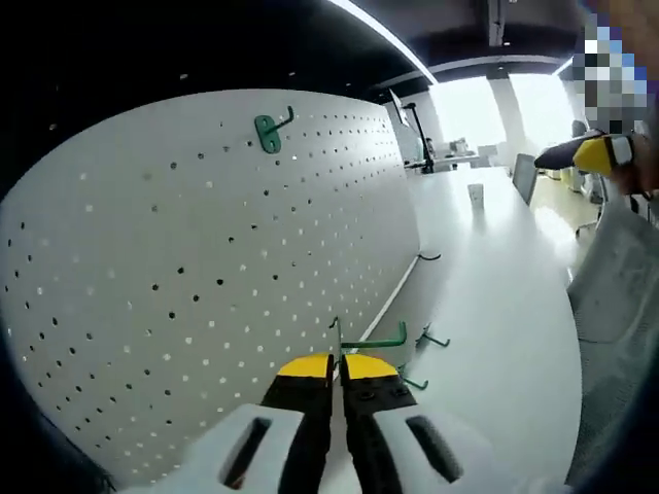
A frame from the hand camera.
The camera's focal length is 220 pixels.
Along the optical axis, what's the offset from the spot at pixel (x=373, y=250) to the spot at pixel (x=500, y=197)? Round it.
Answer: 36 centimeters
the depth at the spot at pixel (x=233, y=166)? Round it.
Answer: 17 centimeters
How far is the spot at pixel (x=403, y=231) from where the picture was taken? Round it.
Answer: 44 centimeters
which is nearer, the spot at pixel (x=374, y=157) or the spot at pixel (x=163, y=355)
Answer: the spot at pixel (x=163, y=355)
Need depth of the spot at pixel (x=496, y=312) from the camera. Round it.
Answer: 26 centimeters
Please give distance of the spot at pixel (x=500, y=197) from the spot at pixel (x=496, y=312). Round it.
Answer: 71 centimeters
